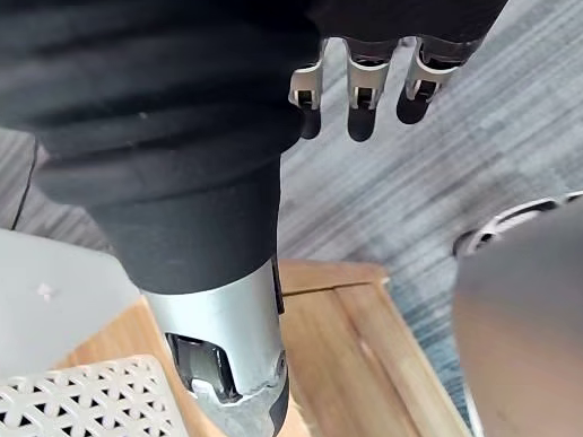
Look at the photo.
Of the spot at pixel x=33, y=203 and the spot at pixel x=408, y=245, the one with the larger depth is the spot at pixel x=33, y=203.
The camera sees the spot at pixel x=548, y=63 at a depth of 21.5 in.
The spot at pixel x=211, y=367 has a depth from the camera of 3.0 in.
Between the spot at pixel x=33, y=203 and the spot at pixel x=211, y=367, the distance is 60.1 in.
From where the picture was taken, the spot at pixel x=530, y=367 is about 5.7 in away.
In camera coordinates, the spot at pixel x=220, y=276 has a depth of 2.5 in.
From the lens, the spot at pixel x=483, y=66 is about 23.4 in away.
